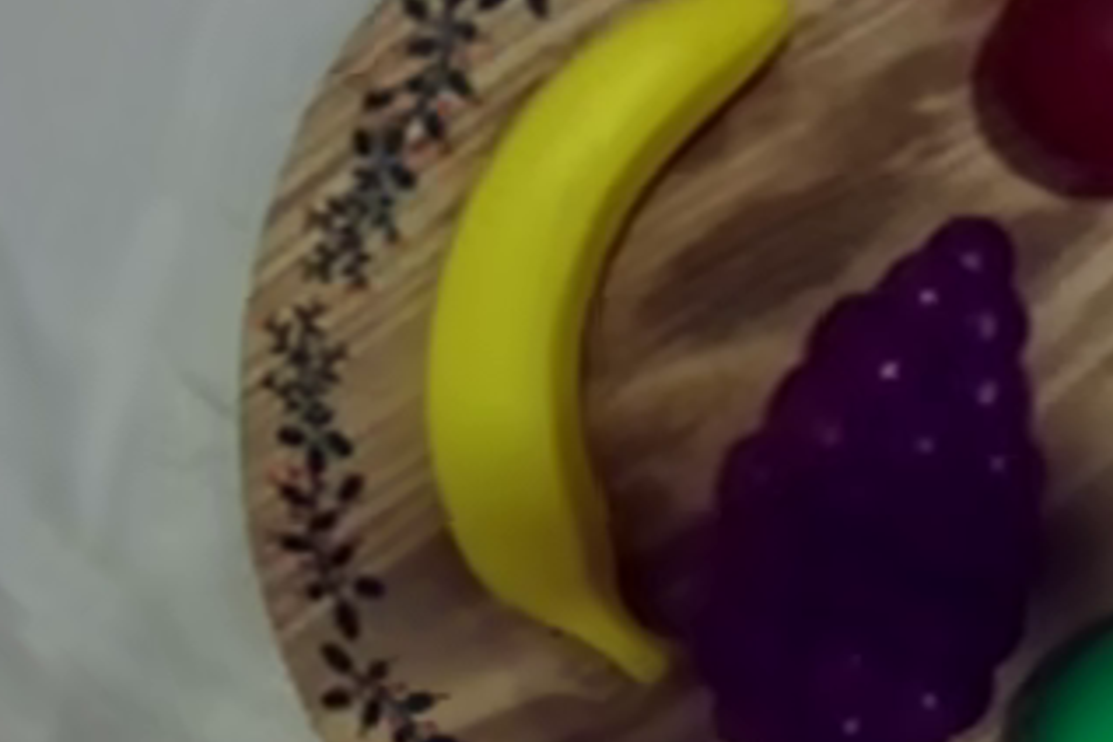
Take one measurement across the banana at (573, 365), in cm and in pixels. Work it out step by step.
Physical size: about 13.6 cm
Edge pixels: (526, 615), (643, 3)
Size in the image = sqrt((643 - 526)^2 + (615 - 3)^2) = 623 px
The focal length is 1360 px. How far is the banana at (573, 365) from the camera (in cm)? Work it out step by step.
Distance from the camera = focal length * physical size / size in the image = 1360 * 13.6 / 623 = 29.7 cm
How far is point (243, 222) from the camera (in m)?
0.331
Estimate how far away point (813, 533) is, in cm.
25.4
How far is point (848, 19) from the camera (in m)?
0.289
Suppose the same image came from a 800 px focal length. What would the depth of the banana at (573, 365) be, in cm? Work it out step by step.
Distance from the camera = focal length * physical size / size in the image = 800 * 13.6 / 623 = 17.5 cm
